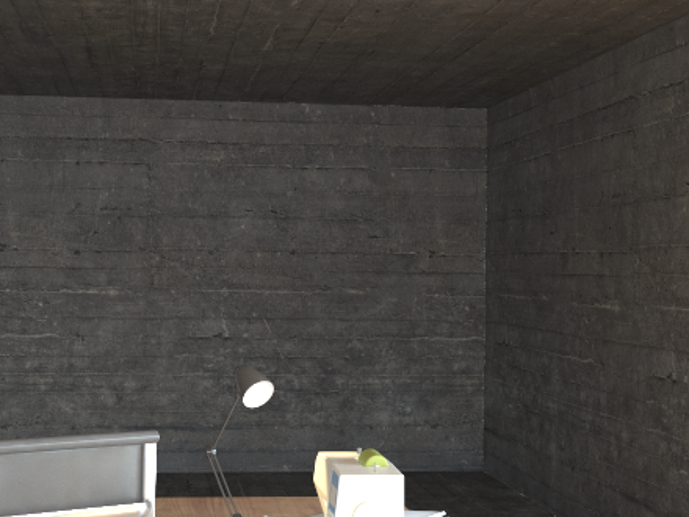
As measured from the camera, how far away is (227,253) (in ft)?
31.8

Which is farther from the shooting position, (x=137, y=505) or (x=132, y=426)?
(x=132, y=426)

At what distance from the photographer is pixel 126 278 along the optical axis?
9.58m

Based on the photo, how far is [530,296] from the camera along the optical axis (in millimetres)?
8755

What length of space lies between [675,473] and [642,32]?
211cm

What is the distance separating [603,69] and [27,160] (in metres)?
4.16

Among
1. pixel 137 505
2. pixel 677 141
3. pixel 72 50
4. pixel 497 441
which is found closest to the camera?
pixel 137 505

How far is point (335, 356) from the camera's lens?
9780 mm

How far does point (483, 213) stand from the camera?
32.6 feet

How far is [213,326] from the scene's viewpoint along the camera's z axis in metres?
9.66

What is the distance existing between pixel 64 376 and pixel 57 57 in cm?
266

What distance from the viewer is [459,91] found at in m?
9.01

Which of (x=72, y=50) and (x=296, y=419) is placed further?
(x=296, y=419)

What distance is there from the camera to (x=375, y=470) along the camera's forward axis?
2359 millimetres

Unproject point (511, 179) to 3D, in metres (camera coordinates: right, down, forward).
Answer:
(1.11, -0.53, 9.25)

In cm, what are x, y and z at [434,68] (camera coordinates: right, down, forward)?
(52, -110, 798)

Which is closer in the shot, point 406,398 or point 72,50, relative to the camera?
point 72,50

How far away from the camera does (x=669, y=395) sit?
6.41 metres

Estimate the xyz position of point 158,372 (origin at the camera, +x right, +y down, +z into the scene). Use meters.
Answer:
(-1.29, 0.79, 9.61)

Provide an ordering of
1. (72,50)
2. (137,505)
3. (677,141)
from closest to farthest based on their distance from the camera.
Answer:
(137,505)
(677,141)
(72,50)

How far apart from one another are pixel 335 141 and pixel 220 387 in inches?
75.4

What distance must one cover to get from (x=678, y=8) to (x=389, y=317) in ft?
13.8

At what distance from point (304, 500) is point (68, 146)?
6325 mm
